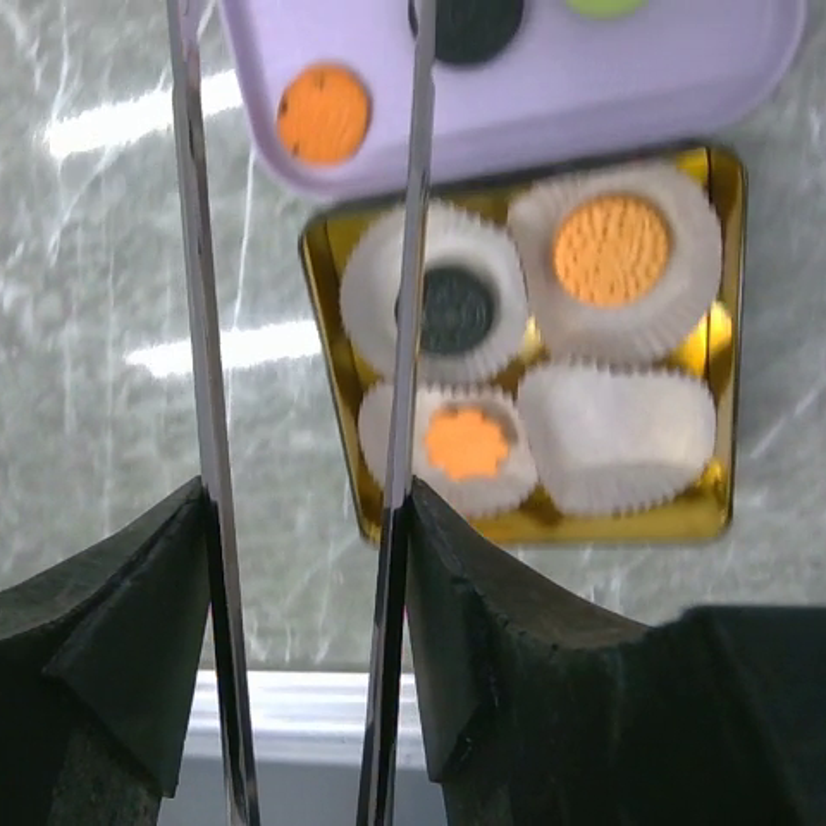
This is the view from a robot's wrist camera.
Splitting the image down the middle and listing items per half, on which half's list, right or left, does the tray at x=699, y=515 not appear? Left.
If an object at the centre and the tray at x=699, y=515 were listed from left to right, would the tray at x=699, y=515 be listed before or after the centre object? After.
